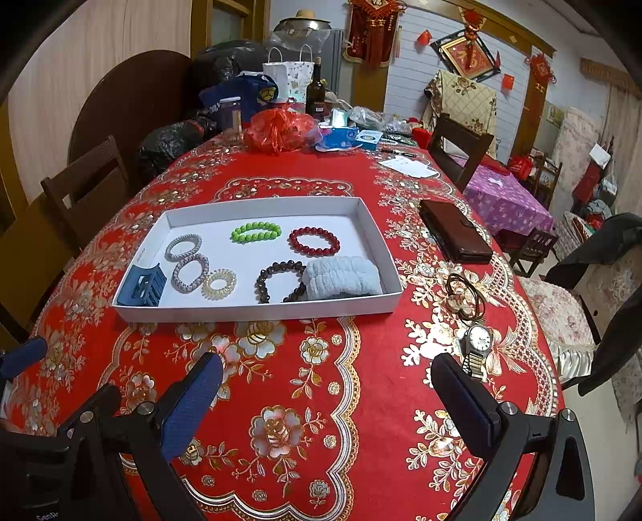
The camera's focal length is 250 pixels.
- the pale blue scrunchie end-to-end length: 8.0 cm
